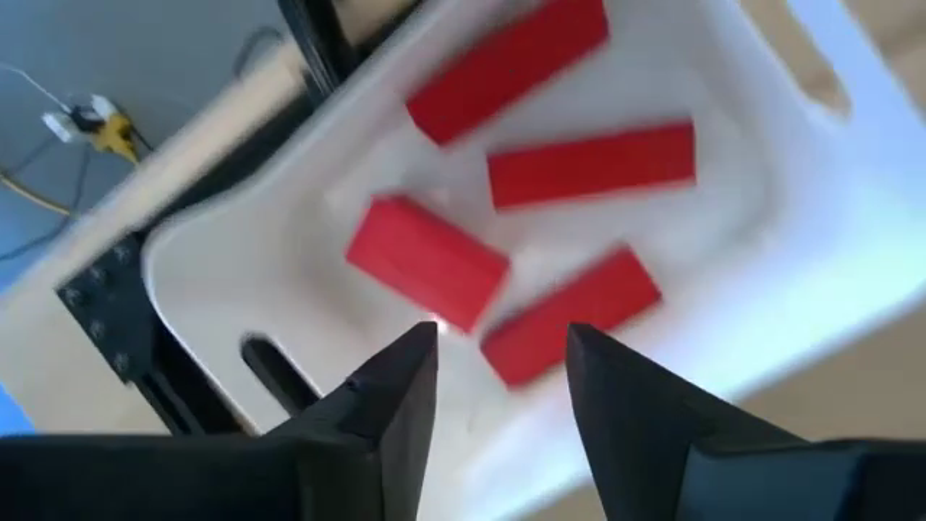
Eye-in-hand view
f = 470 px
To avoid the red block at pixel 538,44, the gripper should sidestep left.
To reach the red block at pixel 538,44, the white bin at pixel 783,248 would have to move horizontally in the image, toward the left.
best vertical move in the frame to get away from the red block at pixel 538,44: down
